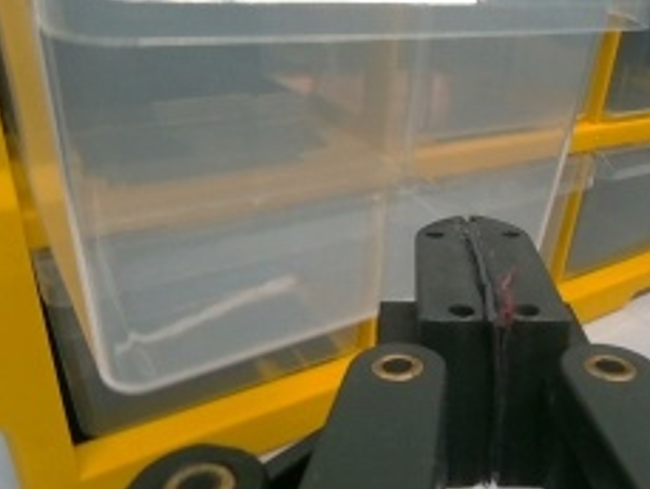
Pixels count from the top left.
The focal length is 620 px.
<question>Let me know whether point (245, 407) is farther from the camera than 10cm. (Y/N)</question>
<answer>Y</answer>
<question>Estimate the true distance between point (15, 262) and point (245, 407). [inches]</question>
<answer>4.1in</answer>
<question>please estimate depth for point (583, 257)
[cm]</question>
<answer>33.3cm</answer>
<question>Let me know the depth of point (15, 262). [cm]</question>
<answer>17.6cm</answer>
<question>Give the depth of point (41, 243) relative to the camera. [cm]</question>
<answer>18.0cm</answer>
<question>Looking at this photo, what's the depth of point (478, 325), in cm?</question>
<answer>8.4cm</answer>
